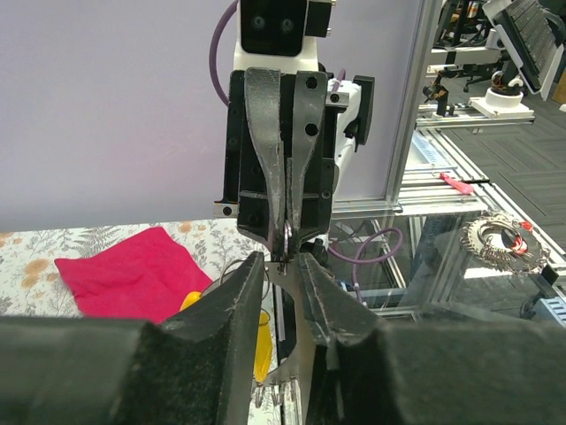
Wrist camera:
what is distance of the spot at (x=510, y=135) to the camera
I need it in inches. The range from the camera to the spot at (x=510, y=135) is 118.2 in.
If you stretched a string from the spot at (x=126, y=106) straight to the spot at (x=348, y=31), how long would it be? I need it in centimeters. Measured in 3D, the distance from the spot at (x=126, y=106) to the spot at (x=348, y=31) is 45.1 cm.
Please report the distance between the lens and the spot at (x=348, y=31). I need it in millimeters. From where the picture was taken, the spot at (x=348, y=31) is about 627 mm away.
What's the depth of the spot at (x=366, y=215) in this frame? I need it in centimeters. The camera is separated from the spot at (x=366, y=215) by 81.9 cm.
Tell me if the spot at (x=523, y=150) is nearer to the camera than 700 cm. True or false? True
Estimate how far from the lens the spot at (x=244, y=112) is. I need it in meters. Measured from the camera, the spot at (x=244, y=112) is 0.213 m away.
